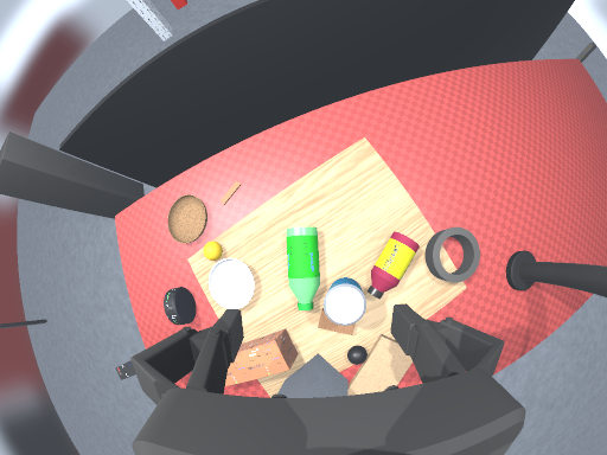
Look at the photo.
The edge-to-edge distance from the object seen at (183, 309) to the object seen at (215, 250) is 9.2cm.
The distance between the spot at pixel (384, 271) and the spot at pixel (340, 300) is 10.8cm.
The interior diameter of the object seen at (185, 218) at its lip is 11.2cm.
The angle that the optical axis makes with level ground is 78 degrees.
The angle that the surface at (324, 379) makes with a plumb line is 0 degrees.
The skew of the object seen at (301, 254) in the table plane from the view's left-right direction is 87 degrees.
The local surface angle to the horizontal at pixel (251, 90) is 90 degrees.
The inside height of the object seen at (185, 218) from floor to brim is 2.4cm.
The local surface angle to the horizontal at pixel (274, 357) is 1 degree.
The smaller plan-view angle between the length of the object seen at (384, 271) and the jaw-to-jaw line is 57 degrees.
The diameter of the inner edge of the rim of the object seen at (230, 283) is 10.2cm.
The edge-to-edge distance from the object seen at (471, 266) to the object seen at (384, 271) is 2.4cm.
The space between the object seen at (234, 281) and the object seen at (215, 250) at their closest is 0.9cm.
